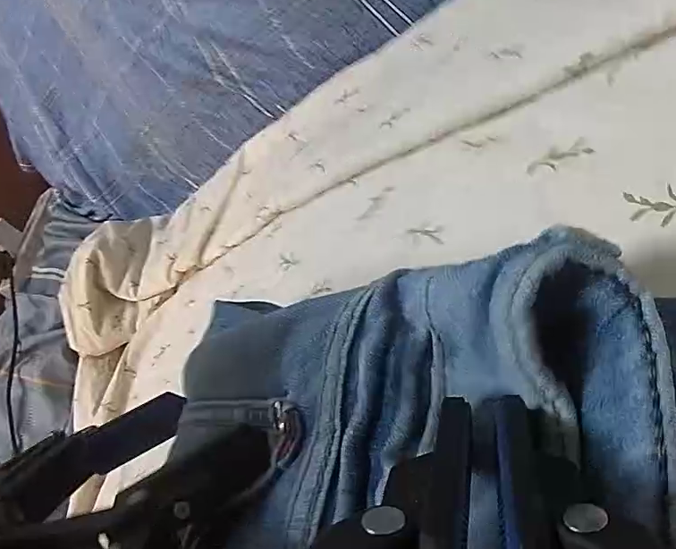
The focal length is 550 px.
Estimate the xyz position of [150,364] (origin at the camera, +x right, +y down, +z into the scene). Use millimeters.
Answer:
(-175, 80, 481)

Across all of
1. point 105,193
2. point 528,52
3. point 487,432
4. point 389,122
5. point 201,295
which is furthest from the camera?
point 105,193

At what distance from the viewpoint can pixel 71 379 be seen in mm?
568

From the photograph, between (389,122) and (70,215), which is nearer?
(389,122)

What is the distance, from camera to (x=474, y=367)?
0.125m

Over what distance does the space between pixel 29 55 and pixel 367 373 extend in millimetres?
683

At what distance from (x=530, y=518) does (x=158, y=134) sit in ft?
1.833

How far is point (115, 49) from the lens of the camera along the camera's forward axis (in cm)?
50.8

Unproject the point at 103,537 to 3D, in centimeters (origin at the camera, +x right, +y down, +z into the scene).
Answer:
(-7.2, 7.3, 13.5)

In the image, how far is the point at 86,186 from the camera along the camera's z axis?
64.9 cm

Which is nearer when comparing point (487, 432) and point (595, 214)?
point (487, 432)

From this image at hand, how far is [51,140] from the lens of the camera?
64.1 cm

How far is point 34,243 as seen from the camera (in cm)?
75.7

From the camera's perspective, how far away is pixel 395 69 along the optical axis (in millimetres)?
345

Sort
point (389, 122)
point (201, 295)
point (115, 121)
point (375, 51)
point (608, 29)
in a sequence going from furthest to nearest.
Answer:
point (115, 121)
point (201, 295)
point (375, 51)
point (389, 122)
point (608, 29)

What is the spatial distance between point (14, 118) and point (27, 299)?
0.257 meters

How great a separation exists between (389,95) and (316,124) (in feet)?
0.302

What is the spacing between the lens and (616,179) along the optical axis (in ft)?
0.516

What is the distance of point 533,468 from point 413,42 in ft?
1.060

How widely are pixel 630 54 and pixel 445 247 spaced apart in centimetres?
10.7

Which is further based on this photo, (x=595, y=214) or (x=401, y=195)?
(x=401, y=195)

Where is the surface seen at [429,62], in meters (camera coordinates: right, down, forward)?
(0.051, -0.128, 0.310)

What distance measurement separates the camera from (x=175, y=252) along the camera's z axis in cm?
52.5
